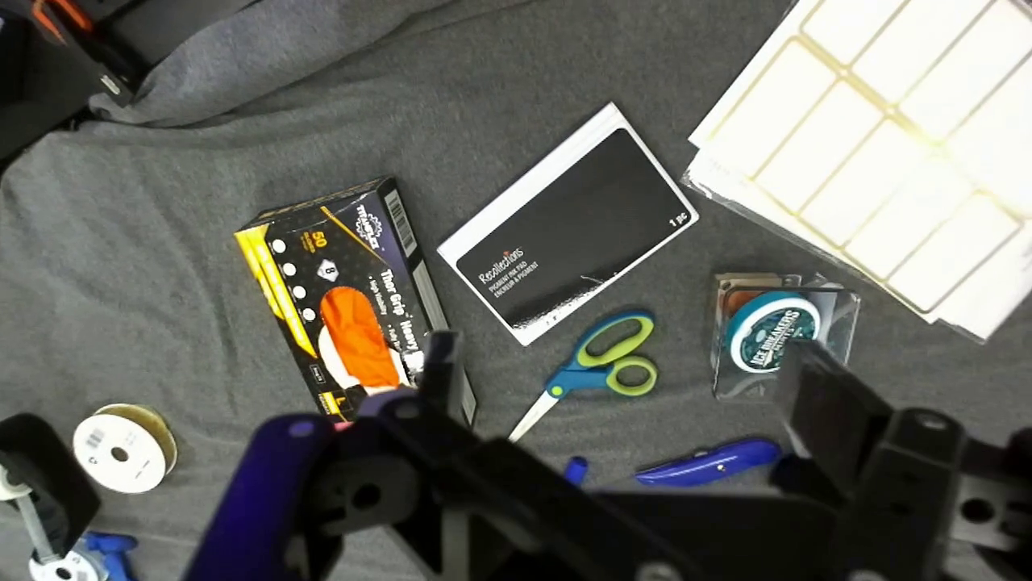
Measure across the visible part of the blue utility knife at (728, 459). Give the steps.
Actual span ≈ 13.9 cm
Endpoints: (643, 485), (778, 444)
Span in the image = √((778 − 643)² + (485 − 444)²) = 141 px
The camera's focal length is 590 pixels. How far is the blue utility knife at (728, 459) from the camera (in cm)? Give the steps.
Distance = focal length × actual span ÷ span in the image = 590 × 13.9 ÷ 141 = 58.2 cm
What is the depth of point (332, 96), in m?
0.495
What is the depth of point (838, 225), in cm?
51.2
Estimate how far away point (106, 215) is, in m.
0.545
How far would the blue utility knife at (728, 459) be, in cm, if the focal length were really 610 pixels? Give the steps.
Distance = focal length × actual span ÷ span in the image = 610 × 13.9 ÷ 141 = 60.1 cm
